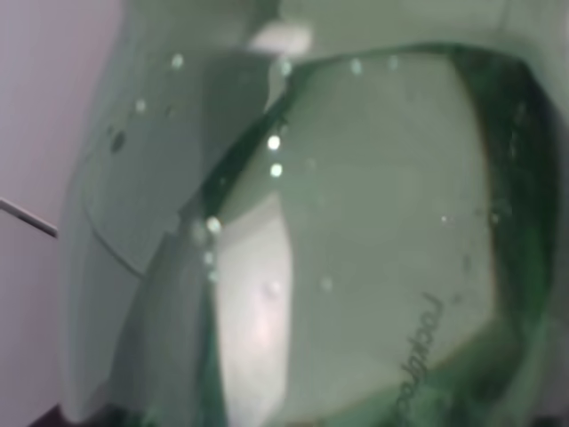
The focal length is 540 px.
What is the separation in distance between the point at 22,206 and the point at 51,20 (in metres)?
0.13

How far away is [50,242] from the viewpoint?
1.250ft

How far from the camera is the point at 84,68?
0.38m

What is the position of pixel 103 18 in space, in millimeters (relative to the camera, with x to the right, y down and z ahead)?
(-123, -131, 373)

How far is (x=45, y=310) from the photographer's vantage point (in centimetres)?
39.0

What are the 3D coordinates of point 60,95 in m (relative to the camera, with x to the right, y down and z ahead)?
(-0.154, -0.080, 0.379)

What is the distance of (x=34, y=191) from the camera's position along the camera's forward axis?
0.38 metres

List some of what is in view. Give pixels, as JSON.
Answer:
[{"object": "bottle", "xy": [356, 241]}]

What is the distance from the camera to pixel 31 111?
37.5cm

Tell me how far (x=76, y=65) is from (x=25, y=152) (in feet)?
0.23

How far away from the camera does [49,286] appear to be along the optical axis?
0.39 metres

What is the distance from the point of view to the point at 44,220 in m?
0.38

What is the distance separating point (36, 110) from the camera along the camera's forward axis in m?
0.38

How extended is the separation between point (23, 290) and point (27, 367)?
56mm
